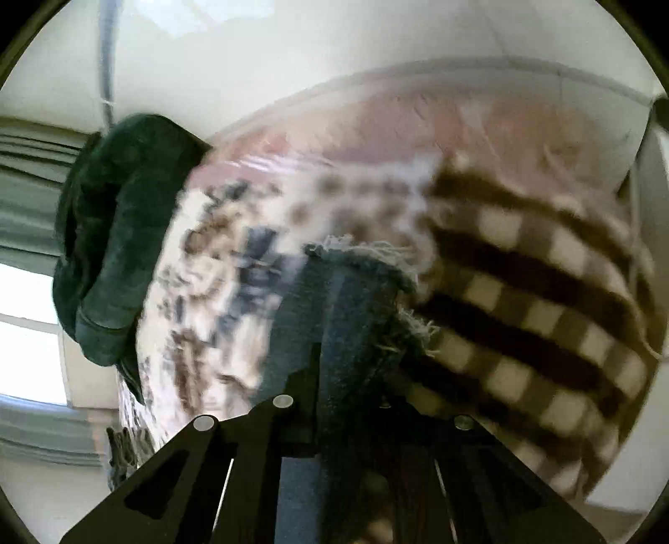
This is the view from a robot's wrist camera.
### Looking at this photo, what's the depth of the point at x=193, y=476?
The camera sees the point at x=193, y=476 at a depth of 4.2 centimeters.

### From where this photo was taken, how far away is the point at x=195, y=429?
The camera sees the point at x=195, y=429 at a depth of 6.0 centimeters.

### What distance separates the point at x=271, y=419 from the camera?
The depth of the point at x=271, y=419 is 7.0 centimeters.

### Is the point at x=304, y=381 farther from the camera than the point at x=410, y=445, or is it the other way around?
Depth comparison of the point at x=304, y=381 and the point at x=410, y=445: the farther is the point at x=304, y=381.

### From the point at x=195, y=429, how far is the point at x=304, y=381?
Measured in 3D, the distance from the point at x=195, y=429 to the point at x=304, y=381 is 4.5 centimeters.

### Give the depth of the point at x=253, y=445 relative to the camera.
The point at x=253, y=445 sits 5.7 centimeters from the camera.

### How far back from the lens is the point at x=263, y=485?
The depth at the point at x=263, y=485 is 4.4 centimeters.

